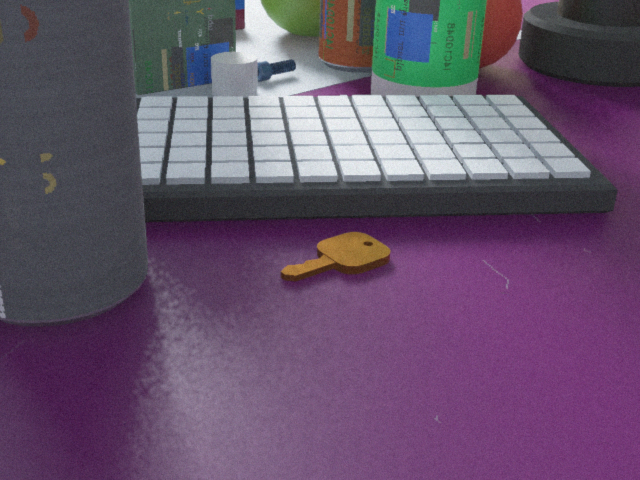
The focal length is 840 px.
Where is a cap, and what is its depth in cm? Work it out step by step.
Position in the image: (234, 74)
Edge pixels: (212, 74), (256, 74)
Size in pixels = 256 − 212 = 44 px
Physical size ≈ 2.6 cm
Depth = focal length × physical size ÷ size in pixels = 840 × 2.6 ÷ 44 = 49.6 cm
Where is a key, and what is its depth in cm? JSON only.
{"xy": [342, 257], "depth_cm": 32.7}
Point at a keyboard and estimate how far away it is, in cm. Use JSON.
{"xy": [358, 158], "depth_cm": 38.2}
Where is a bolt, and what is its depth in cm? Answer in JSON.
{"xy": [274, 69], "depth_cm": 54.1}
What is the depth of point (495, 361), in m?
0.274
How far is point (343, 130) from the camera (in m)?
0.415
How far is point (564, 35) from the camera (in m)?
0.549
